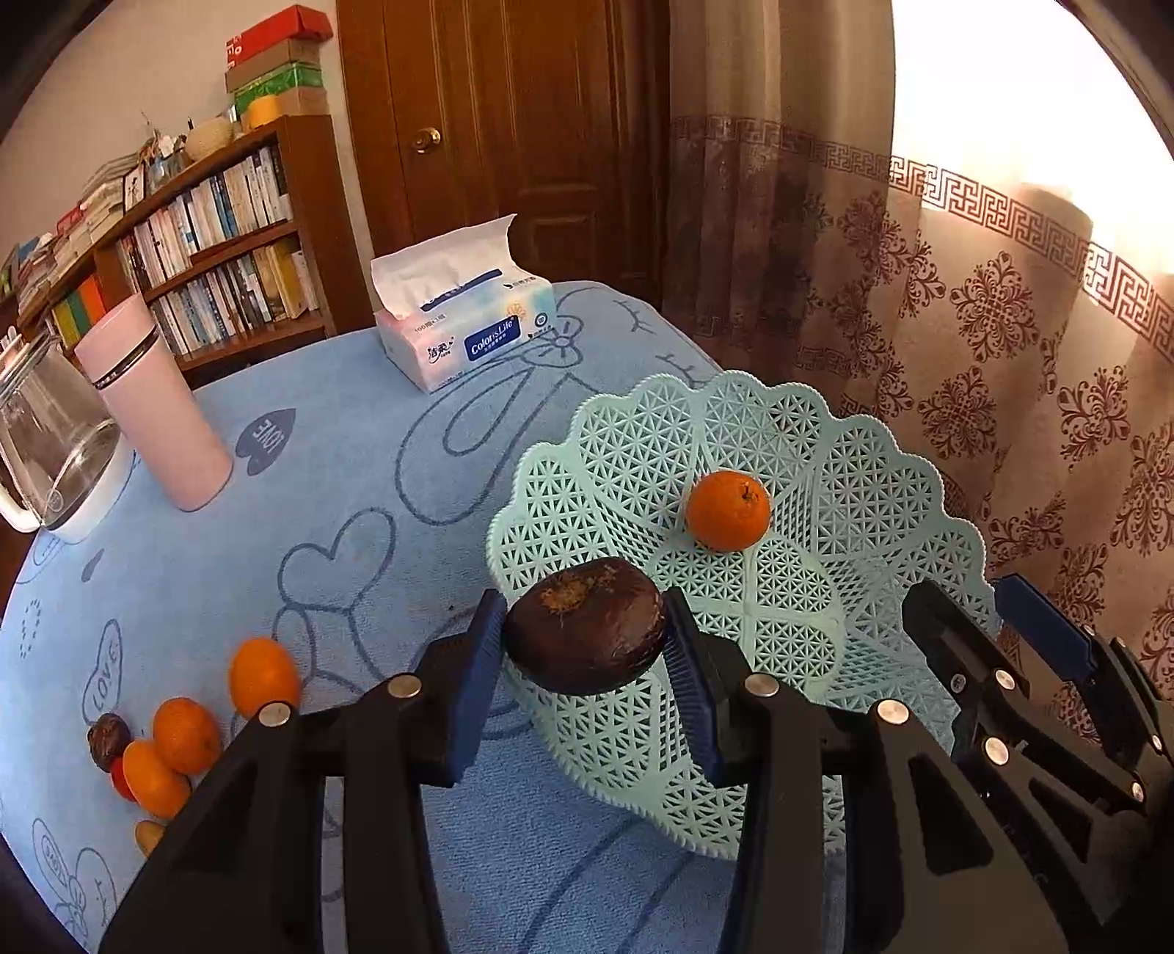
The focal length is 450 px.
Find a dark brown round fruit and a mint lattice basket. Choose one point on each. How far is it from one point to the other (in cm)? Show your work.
Dark brown round fruit: at (585, 630), depth ≈ 9.8 cm
Mint lattice basket: at (808, 601), depth ≈ 19.1 cm
Offset in the image plane ≈ 11.0 cm
Depth offset = 19.1 − 9.8 = 9.3 cm
Distance = √(offset in the image plane² + depth offset²) = √(11.0² + 9.3²) = 14.4 cm
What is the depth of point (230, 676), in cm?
14.4
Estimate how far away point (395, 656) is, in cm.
18.3
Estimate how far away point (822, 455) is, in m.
0.215
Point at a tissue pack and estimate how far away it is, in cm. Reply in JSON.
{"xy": [458, 303], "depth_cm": 31.0}
